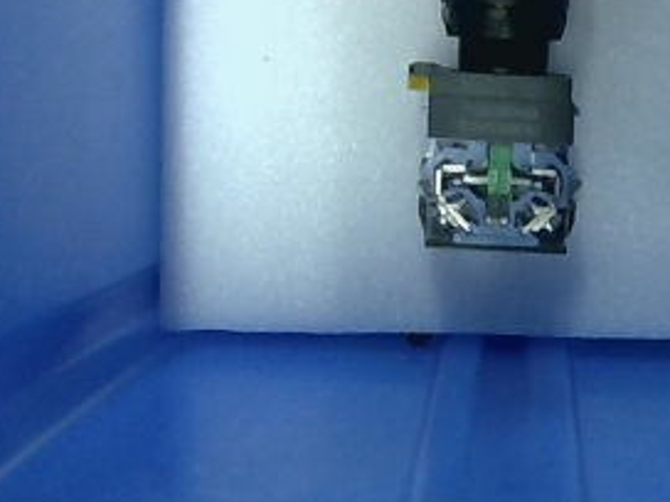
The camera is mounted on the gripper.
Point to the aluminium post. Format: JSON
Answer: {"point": null}
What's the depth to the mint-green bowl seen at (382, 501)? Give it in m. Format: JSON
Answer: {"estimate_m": null}
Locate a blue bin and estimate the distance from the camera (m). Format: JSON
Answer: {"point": [28, 124], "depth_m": 0.222}
